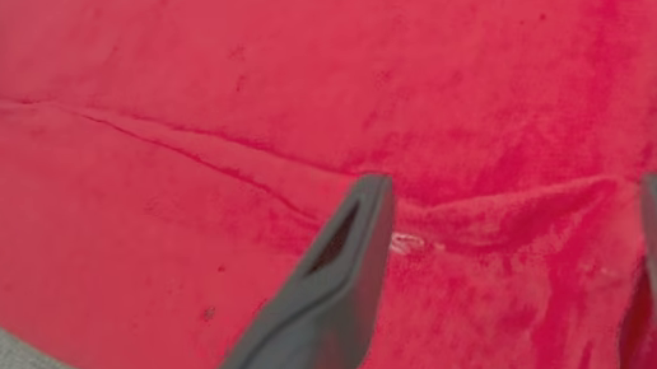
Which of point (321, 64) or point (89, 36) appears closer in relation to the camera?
point (321, 64)

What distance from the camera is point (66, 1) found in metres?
0.30

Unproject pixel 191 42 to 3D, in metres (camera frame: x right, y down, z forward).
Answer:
(-0.049, -0.053, 0.251)

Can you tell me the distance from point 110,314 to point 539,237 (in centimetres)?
12.9

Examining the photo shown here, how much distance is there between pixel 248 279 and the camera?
7.37 inches

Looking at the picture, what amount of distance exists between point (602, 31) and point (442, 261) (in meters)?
0.09

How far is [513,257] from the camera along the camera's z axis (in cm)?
15.7

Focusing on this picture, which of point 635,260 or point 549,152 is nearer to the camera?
point 635,260

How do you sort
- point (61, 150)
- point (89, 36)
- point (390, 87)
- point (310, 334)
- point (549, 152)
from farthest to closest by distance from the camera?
point (89, 36)
point (61, 150)
point (390, 87)
point (549, 152)
point (310, 334)

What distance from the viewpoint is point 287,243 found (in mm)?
187

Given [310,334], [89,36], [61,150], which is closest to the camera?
[310,334]

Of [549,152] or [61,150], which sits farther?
[61,150]

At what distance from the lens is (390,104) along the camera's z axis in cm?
19.6

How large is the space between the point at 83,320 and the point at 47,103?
0.09 meters

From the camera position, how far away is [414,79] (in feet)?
0.64

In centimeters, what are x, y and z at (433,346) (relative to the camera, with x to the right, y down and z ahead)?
(2.6, 4.1, 15.8)

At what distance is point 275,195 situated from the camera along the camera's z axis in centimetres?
19.4

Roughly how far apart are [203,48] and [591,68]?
14.3 centimetres

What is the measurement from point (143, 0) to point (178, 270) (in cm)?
12.9

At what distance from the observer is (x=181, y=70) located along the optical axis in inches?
9.65

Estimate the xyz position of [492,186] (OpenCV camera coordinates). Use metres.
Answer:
(0.044, 0.000, 0.168)

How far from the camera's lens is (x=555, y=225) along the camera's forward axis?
15.2cm

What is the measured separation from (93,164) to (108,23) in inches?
3.05
